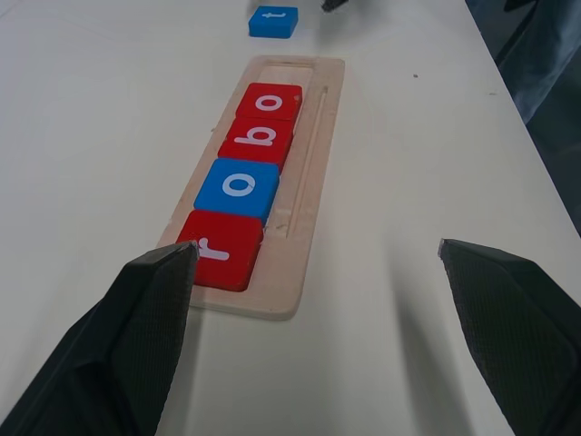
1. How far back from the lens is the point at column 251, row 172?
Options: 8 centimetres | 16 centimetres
16 centimetres
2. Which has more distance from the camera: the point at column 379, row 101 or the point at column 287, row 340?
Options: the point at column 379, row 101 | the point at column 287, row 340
the point at column 379, row 101
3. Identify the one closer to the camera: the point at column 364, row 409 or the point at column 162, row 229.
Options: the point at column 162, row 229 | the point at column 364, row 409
the point at column 364, row 409
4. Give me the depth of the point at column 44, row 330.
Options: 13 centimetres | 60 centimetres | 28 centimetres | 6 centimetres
13 centimetres
